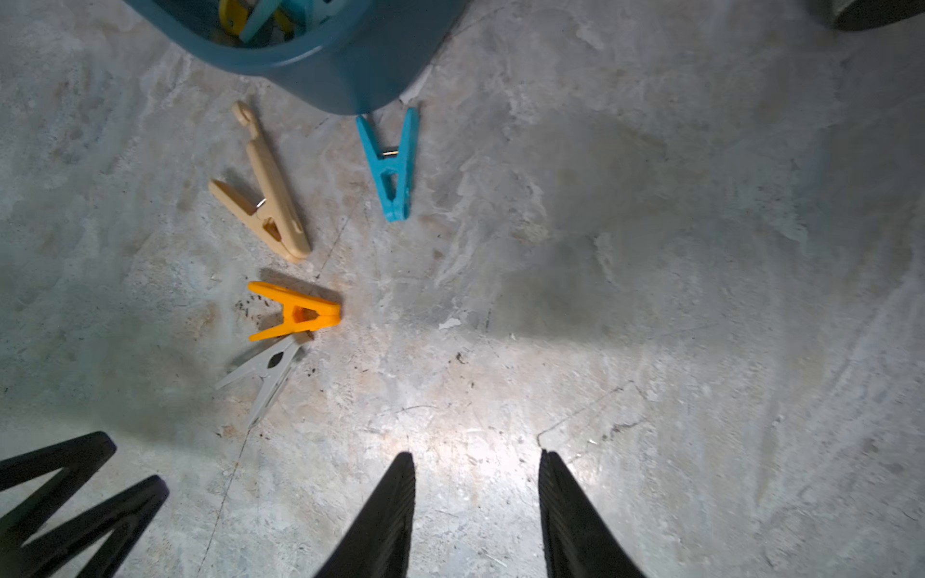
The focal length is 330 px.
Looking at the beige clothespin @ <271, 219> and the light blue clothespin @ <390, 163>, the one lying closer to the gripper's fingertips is the light blue clothespin.
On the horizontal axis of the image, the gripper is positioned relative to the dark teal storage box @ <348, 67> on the right.
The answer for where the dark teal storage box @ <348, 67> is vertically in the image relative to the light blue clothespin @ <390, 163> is up.
